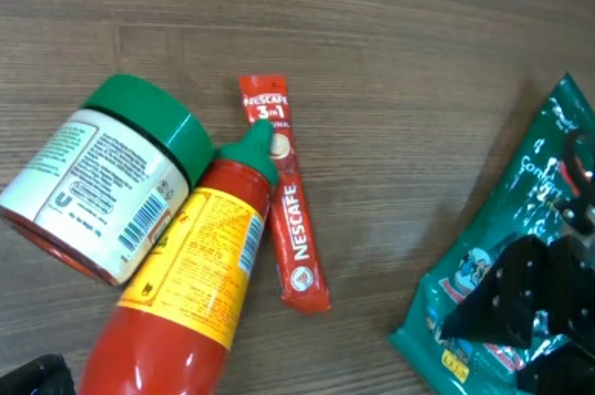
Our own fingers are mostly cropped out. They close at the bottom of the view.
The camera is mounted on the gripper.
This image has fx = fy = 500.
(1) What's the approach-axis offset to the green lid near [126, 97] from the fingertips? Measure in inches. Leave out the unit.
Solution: 6.1
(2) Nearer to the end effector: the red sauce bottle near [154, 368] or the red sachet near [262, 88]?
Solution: red sauce bottle
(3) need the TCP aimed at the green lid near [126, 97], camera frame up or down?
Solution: up
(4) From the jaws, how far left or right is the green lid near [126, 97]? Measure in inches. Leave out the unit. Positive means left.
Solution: +3.3
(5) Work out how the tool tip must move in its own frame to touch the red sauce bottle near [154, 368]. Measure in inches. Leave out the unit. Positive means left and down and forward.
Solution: +2.6, +3.2, +3.5
